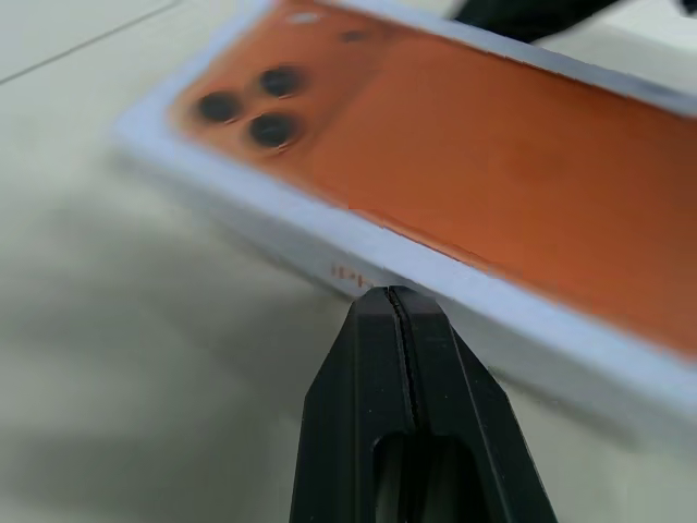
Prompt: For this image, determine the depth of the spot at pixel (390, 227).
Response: Close to 95 millimeters.

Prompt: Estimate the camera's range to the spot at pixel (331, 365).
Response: Looks like 68 millimeters.

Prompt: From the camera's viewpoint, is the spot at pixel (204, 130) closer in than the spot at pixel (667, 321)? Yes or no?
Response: no

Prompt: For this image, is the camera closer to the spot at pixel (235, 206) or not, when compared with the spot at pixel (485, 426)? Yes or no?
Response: no

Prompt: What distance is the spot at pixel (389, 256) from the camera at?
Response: Looks like 91 millimeters.

